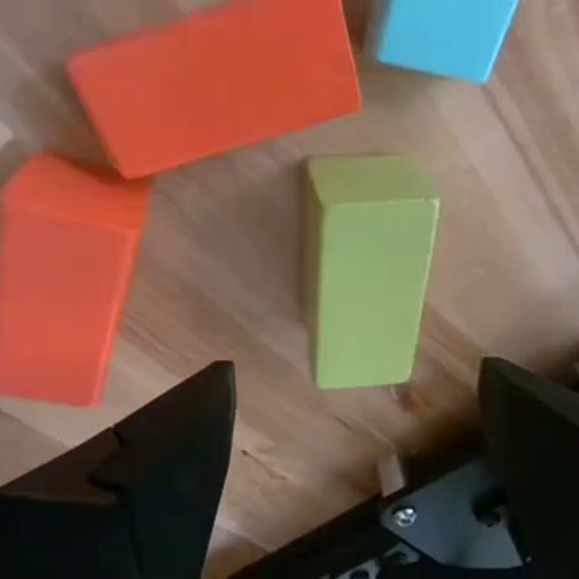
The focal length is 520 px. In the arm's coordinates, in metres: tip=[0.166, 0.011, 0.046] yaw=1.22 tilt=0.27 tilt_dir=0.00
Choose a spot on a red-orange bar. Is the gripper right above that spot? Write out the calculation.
Red-orange bar: pixel (237, 74)
Spot straight below the gripper: (344, 294)
Gap right in the image ≈ -0.024 m
Gap up in the image ≈ 0.051 m
Image right, in the arm's axes = (cos(yaw), sin(yaw)) = (cos(1.22), sin(1.22)) = (0.344, 0.939)
Image up, in the arm's axes = (-sin(yaw), cos(yaw)) = (-0.939, 0.344)
Move = gap right × image right + gap up × image up = -0.024 × (0.344, 0.939) + 0.051 × (-0.939, 0.344) = (-0.056, -0.005) m
New position = tip + move = (0.166, 0.011) + (-0.056, -0.005) = (0.110, 0.006) m
Distance to move = √((-0.056)² + (-0.005)²) = 0.056 m
Lined up (within 0.02 m)? 0.056 ≥ 0.02, so no
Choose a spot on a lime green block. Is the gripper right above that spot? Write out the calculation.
Lime green block: pixel (373, 200)
Spot straight below the gripper: (344, 294)
Gap right in the image ≈ 0.006 m
Gap up in the image ≈ 0.025 m
Image right, in the arm's axes = (cos(yaw), sin(yaw)) = (cos(1.22), sin(1.22)) = (0.344, 0.939)
Image up, in the arm's axes = (-sin(yaw), cos(yaw)) = (-0.939, 0.344)
Move = gap right × image right + gap up × image up = 0.006 × (0.344, 0.939) + 0.025 × (-0.939, 0.344) = (-0.021, 0.014) m
New position = tip + move = (0.166, 0.011) + (-0.021, 0.014) = (0.145, 0.025) m
Distance to move = √((-0.021)² + 0.014²) = 0.025 m
Lined up (within 0.02 m)? 0.025 ≥ 0.02, so no
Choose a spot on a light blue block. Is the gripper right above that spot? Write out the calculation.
Light blue block: pixel (438, 37)
Spot straight below the gripper: (344, 294)
Gap right in the image ≈ 0.022 m
Gap up in the image ≈ 0.057 m
Image right, in the arm's axes = (cos(yaw), sin(yaw)) = (cos(1.22), sin(1.22)) = (0.344, 0.939)
Image up, in the arm's axes = (-sin(yaw), cos(yaw)) = (-0.939, 0.344)
Move = gap right × image right + gap up × image up = 0.022 × (0.344, 0.939) + 0.057 × (-0.939, 0.344) = (-0.046, 0.040) m
New position = tip + move = (0.166, 0.011) + (-0.046, 0.040) = (0.120, 0.051) m
Distance to move = √((-0.046)² + 0.040²) = 0.061 m
Lined up (within 0.02 m)? 0.061 ≥ 0.02, so no
